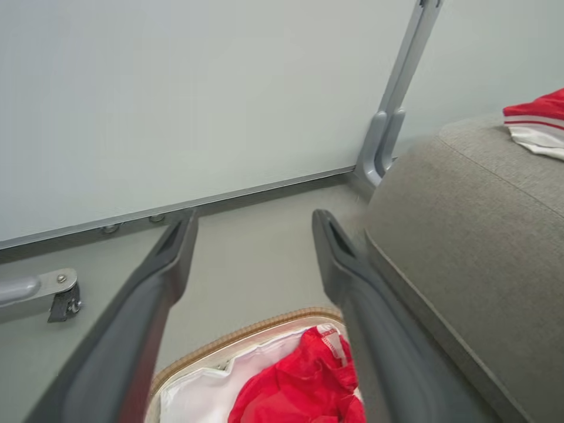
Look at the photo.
Q1. Looking at this photo, is pixel column 349, row 26 or pixel column 559, row 185 farther from where the picture was taken?
A) pixel column 349, row 26
B) pixel column 559, row 185
A1. A

Q2. Give me the depth of pixel column 40, row 229.
A) 1028 millimetres
B) 111 millimetres
C) 490 millimetres
D) 233 millimetres
A2. C

Q3. Tell me the distance between pixel column 349, row 26 and pixel column 453, row 309.
A) 514 millimetres
B) 341 millimetres
C) 774 millimetres
D) 226 millimetres
A3. A

Q4. How much distance lies between pixel column 40, row 229 and pixel column 47, row 85, point to point?
A) 617 millimetres
B) 283 millimetres
A4. B

Q5. Which one's further back, pixel column 453, row 309 or pixel column 101, row 73?
A) pixel column 101, row 73
B) pixel column 453, row 309
A5. B

Q6. Find the depth of pixel column 47, row 85.
A) 563 millimetres
B) 224 millimetres
C) 142 millimetres
D) 355 millimetres
A6. D

Q7. I want to know how far pixel column 141, row 116 is from the camera.
A) 254 millimetres
B) 80 millimetres
C) 143 millimetres
D) 451 millimetres
A7. D

Q8. Could you work out the distance between pixel column 559, row 185 and pixel column 141, row 116?
A) 581 millimetres
B) 1244 millimetres
A8. A

